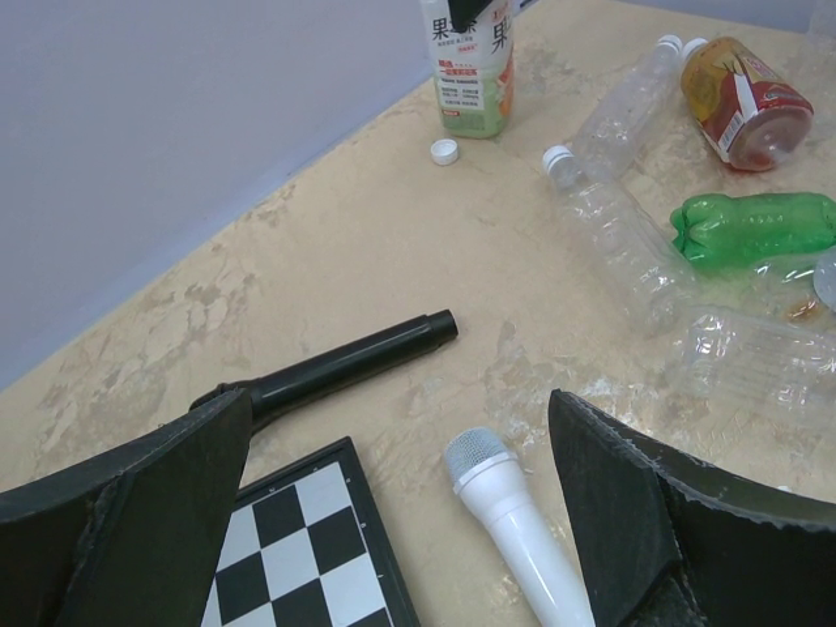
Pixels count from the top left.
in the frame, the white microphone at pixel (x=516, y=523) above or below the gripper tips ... below
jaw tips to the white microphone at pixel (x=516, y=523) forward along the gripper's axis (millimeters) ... 34
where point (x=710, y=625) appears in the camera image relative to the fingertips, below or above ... below
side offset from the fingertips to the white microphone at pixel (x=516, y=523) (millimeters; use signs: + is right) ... 65
